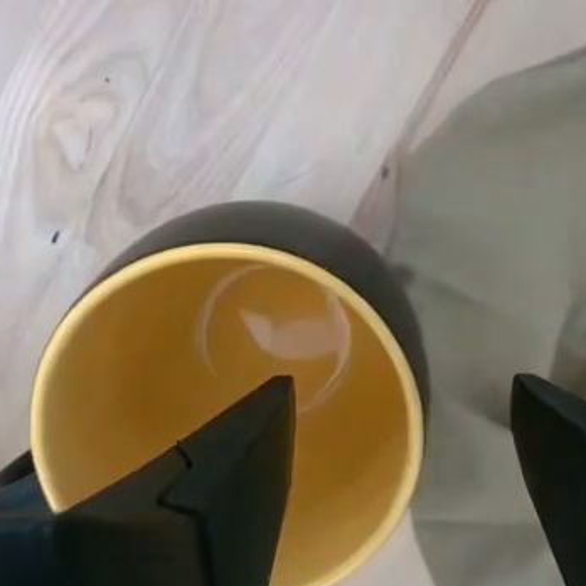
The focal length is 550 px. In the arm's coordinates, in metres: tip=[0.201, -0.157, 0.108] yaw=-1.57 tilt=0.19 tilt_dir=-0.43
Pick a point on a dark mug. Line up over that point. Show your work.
Dark mug: at (248, 295)
Going straight down, the gripper lands at: (406, 402)
Gap right in the image ≈ -0.044 m
Gap up in the image ≈ 0.006 m
Image right, in the arm's axes = (cos(yaw), sin(yaw)) = (cos(-1.57), sin(-1.57)) = (0.001, -1.000)
Image up, in the arm's axes = (-sin(yaw), cos(yaw)) = (1.000, 0.001)
Move = gap right * image right + gap up * image up = -0.044 * (0.001, -1.000) + 0.006 * (1.000, 0.001) = (0.006, 0.044) m
Goal = tip + move = (0.201, -0.157) + (0.006, 0.044) = (0.207, -0.113) m
Length of the move = sqrt(0.006^2 + 0.044^2) = 0.044 m
Lined up to begin with (within 0.02 m)? 0.044 >= 0.02, so no
